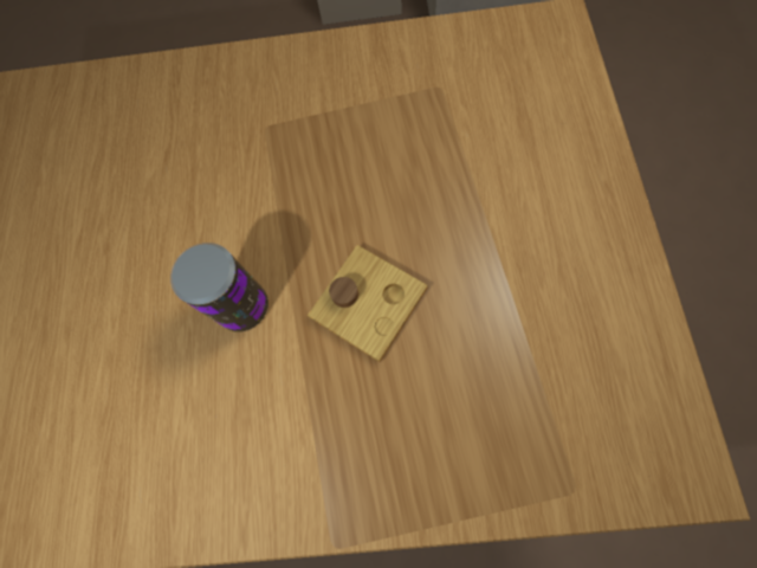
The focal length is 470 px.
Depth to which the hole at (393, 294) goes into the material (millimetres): 11
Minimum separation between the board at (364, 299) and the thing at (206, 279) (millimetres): 52
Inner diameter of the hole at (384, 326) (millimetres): 23
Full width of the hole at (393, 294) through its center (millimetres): 26
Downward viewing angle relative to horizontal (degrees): 70
